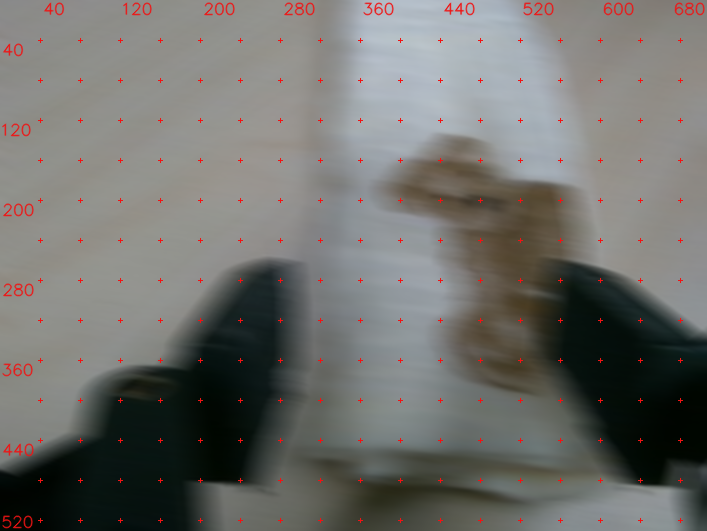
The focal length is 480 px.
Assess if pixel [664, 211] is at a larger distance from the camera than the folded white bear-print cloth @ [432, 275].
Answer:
Yes.
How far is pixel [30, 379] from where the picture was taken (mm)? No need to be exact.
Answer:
About 132mm.
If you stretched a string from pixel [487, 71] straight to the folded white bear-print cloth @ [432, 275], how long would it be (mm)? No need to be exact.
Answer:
About 83mm.
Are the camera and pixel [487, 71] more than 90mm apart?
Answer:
Yes.
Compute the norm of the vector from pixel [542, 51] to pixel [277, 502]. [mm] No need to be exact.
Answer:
About 183mm.
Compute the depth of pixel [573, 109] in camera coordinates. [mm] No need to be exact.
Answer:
About 175mm.
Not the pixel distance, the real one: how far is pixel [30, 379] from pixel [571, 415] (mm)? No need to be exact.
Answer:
About 136mm.
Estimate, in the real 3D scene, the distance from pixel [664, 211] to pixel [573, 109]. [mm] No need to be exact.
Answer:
About 50mm.
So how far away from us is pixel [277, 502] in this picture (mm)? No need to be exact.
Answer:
About 117mm.
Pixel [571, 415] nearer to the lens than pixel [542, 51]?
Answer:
Yes.
